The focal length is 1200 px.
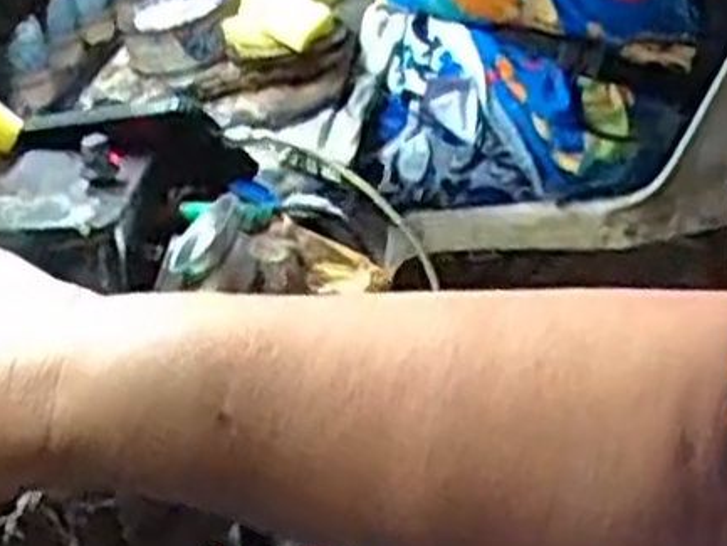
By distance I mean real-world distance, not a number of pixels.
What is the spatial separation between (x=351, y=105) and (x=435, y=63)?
7.5 centimetres

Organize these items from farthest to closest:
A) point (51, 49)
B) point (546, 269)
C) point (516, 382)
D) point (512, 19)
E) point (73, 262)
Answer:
point (51, 49), point (546, 269), point (512, 19), point (73, 262), point (516, 382)

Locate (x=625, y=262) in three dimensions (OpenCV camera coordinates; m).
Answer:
(0.224, -0.009, 1.033)

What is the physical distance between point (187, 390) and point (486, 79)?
63.9 cm

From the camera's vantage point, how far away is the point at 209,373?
315 millimetres

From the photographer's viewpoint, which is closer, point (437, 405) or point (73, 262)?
point (437, 405)

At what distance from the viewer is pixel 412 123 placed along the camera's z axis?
2.995 ft

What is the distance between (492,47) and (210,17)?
0.735 ft

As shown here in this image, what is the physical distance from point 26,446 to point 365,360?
9.5 cm

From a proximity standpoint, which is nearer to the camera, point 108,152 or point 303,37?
point 108,152

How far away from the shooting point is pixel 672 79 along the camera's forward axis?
0.961m

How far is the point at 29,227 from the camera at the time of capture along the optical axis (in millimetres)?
547

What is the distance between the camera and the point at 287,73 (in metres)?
0.913

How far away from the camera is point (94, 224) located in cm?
54.2

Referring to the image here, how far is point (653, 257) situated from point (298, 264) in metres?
0.526

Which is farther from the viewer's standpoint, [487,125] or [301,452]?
[487,125]

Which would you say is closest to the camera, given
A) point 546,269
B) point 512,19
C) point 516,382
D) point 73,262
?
point 516,382

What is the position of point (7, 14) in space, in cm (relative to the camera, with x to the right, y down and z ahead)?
(-41.3, -30.0, 136.2)

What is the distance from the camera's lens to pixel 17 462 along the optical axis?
12.81 inches

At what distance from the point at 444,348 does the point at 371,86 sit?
2.057 ft

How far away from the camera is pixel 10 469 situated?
1.074 ft

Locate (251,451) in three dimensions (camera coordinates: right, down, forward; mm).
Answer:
(-30, 47, 319)

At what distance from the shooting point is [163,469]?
12.74 inches
